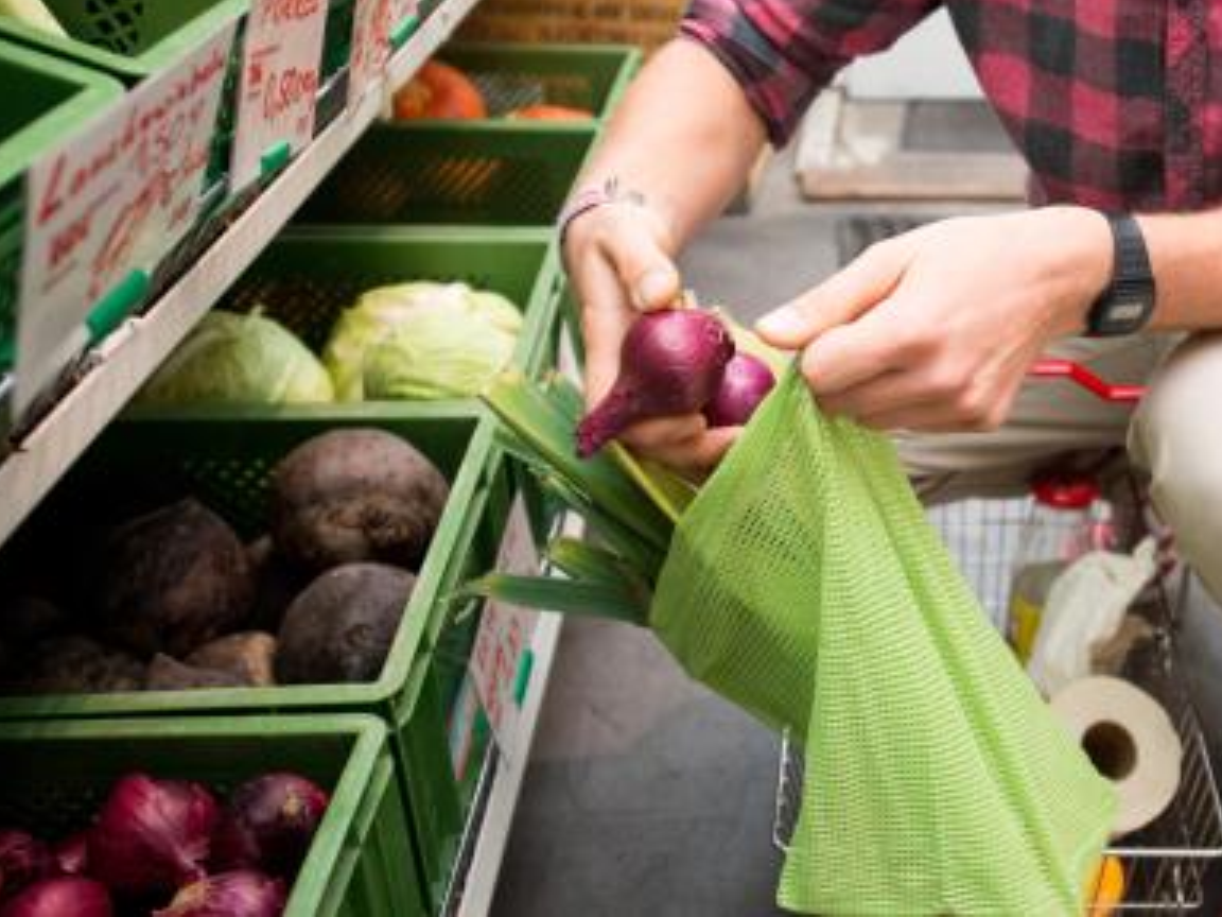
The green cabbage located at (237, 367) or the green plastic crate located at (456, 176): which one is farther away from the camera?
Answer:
The green plastic crate.
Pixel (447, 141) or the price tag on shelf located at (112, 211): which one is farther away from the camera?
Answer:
Pixel (447, 141).
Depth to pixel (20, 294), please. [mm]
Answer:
Approx. 1109 millimetres.
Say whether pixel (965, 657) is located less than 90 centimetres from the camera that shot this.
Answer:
No.
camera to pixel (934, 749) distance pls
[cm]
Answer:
Approx. 127.0 centimetres.
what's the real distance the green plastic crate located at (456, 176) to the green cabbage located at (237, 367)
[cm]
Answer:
Approx. 53.5 centimetres.
